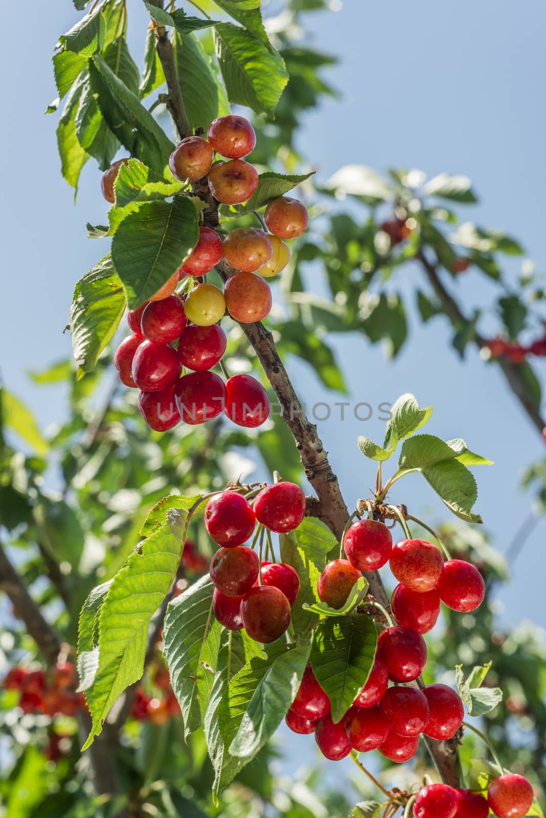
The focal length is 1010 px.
The serrated leaf at [153, 245] sits 44 centimeters from the camera.
Measured across, the cluster of cherries at [244, 566] comes to 4 centimeters.
Judging from the image, the cluster of cherries at [244, 566] is about 7 centimeters long.
